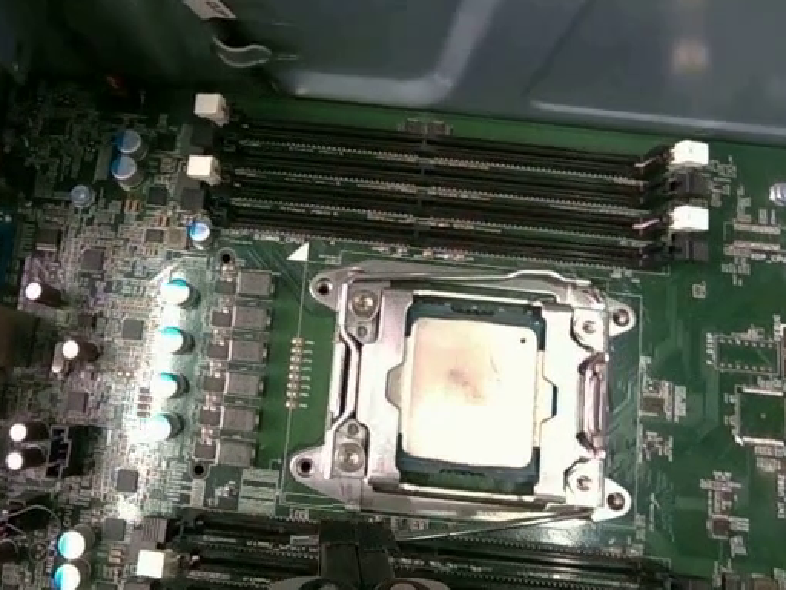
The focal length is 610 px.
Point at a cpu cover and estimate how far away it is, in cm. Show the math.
Pixel: (373, 377)
Edge pixels: (332, 384), (606, 401)
Size in pixels = √((606 − 332)² + (401 − 384)²) = 275 px
Actual size ≈ 8.3 cm
Depth = focal length × actual size / size in pixels = 610 × 8.3 / 275 = 18.4 cm
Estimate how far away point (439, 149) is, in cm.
19.6
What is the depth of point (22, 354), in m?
0.190
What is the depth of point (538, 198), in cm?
19.7
